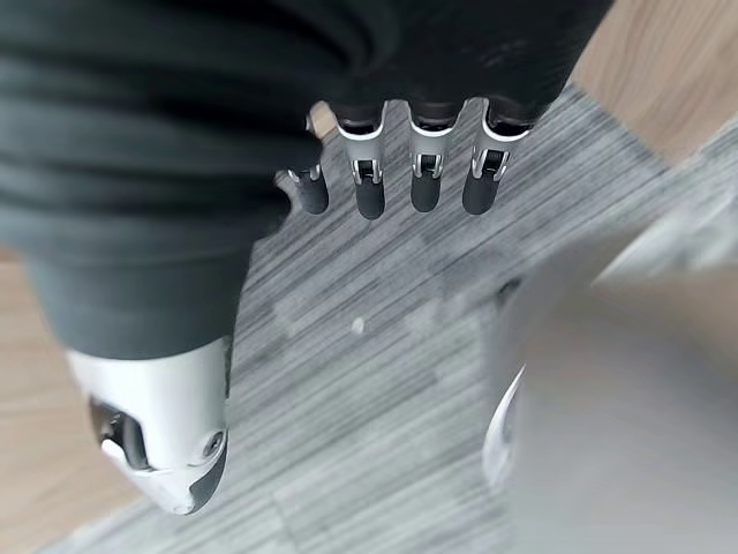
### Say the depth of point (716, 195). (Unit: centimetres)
51.6 cm.

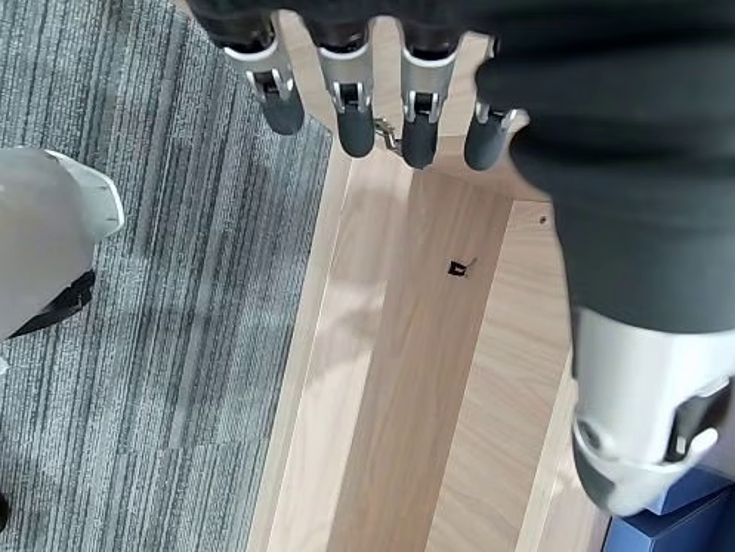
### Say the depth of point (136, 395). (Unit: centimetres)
59.5 cm.

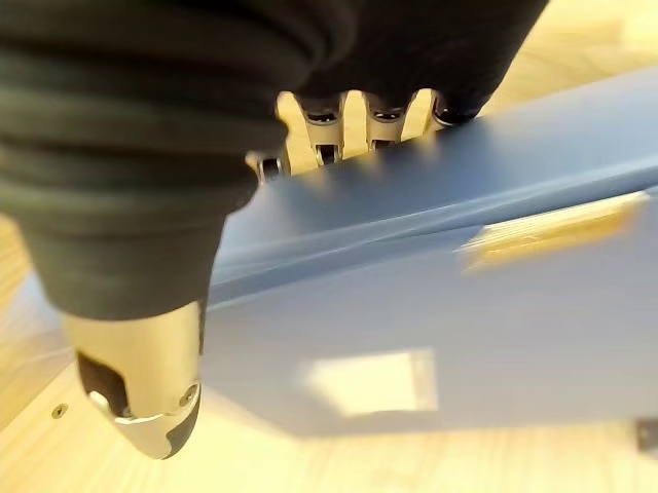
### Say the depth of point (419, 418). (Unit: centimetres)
19.2 cm.

